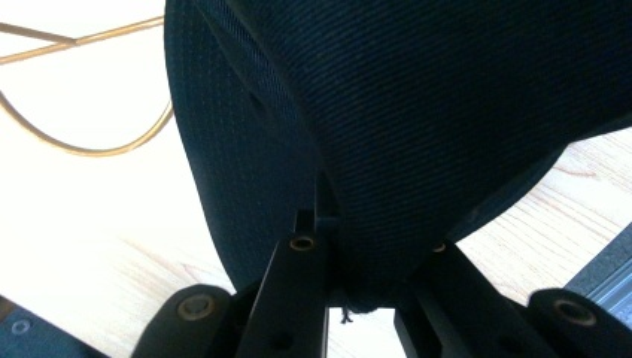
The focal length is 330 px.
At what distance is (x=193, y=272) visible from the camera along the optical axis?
10.30 inches

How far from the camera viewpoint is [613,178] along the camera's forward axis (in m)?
0.212

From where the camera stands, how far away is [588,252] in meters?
0.227

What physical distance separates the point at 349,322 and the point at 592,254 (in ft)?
0.597

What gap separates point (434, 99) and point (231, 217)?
6.14 inches

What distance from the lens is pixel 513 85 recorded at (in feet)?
0.216

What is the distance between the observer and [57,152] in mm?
245

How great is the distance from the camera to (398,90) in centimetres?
6.8

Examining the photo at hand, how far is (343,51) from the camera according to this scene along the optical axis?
7.0 centimetres

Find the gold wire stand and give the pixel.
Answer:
(91, 152)

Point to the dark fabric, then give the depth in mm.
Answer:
[418,127], 68 mm

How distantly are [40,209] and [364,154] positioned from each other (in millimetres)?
301

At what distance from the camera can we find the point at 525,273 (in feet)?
0.772

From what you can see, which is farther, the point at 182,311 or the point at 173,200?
the point at 173,200

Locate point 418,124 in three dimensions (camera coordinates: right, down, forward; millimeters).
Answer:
(22, -11, 68)

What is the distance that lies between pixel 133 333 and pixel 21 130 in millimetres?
189

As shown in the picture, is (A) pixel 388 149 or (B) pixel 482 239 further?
(B) pixel 482 239

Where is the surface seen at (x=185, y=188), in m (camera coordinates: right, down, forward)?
(-0.097, 0.008, 0.242)

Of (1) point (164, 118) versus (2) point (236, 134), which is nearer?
(2) point (236, 134)
